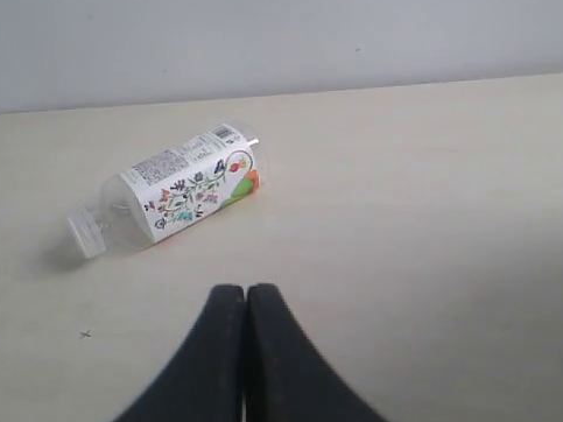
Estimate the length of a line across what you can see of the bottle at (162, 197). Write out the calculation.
Real size ≈ 7.1 cm
Opposite edges: (144, 160), (179, 231)
Size in the image = √((179 - 144)² + (231 - 160)²) = 79 px
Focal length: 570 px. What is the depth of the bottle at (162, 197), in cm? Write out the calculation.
Distance = focal length · real size / size in the image = 570 · 7.1 / 79 = 51.2 cm
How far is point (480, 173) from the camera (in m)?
0.500
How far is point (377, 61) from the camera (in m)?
0.675
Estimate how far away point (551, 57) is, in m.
0.622
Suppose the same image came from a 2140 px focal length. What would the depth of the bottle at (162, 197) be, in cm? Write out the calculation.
Distance = focal length · real size / size in the image = 2140 · 7.1 / 79 = 192.3 cm
